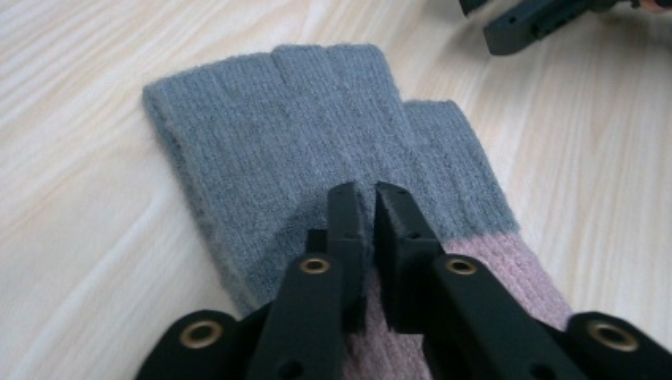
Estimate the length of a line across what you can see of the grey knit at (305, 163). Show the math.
Real size ~ 12.4 cm
Edges: (191, 199), (463, 115)
Size in pixels = sqrt((463 - 191)**2 + (199 - 115)**2) = 285 px
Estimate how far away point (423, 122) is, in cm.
15.4
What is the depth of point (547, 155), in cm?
17.1
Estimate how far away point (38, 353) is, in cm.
10.1
